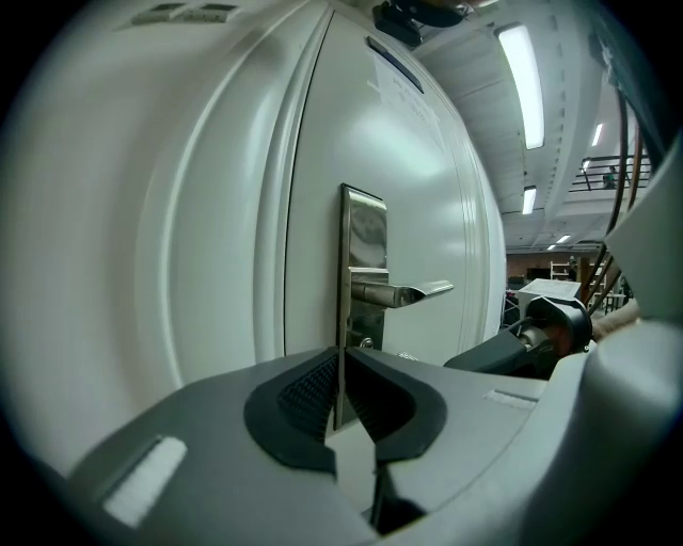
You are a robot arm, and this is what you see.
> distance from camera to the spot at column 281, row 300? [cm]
13.8 cm
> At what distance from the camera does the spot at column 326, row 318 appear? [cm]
16.7 cm
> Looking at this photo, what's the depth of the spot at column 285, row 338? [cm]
14.2 cm
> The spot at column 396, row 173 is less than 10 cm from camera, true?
no
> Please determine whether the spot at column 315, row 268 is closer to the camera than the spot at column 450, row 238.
yes
